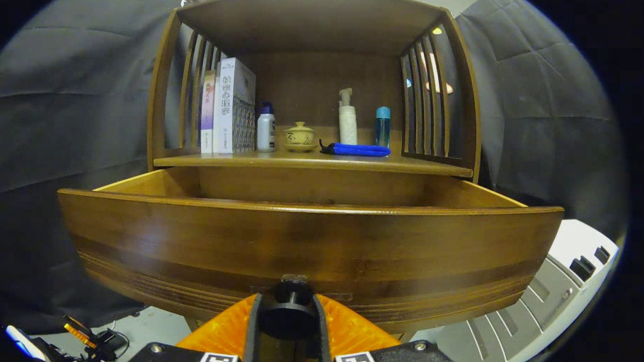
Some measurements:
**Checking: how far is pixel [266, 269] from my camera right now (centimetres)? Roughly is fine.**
15 cm

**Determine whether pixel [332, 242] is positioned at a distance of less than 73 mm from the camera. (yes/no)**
no

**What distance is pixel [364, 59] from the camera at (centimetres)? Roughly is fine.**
62 cm

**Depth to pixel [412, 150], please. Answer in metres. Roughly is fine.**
0.61 m

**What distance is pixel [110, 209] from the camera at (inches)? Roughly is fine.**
5 in

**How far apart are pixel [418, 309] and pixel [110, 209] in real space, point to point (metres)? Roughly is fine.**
0.29 m

